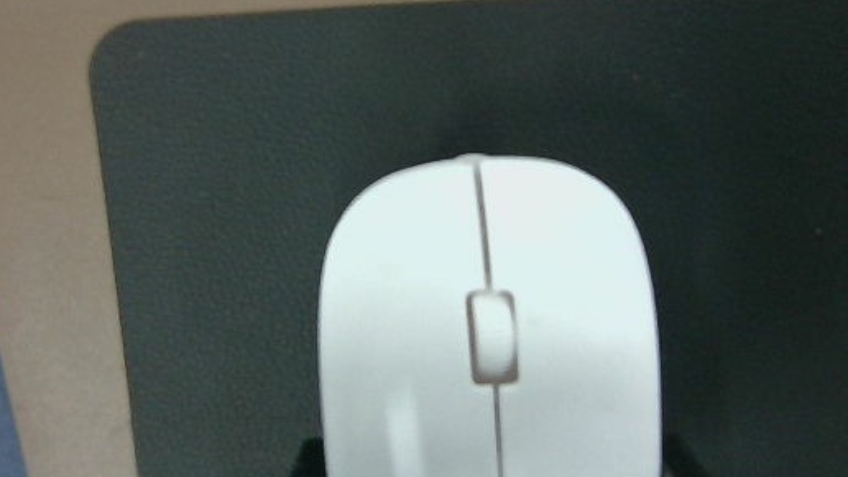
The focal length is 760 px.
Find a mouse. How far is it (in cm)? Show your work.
Position in the image: (490, 367)
Edge pixels: (319, 375), (658, 375)
Apparent size = 658 - 319 = 339 px
Physical size ≈ 5.7 cm
Distance from the camera = focal length · physical size / apparent size = 760 · 5.7 / 339 = 12.8 cm
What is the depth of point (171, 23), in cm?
15.7
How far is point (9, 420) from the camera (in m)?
0.167
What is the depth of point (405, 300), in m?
0.126
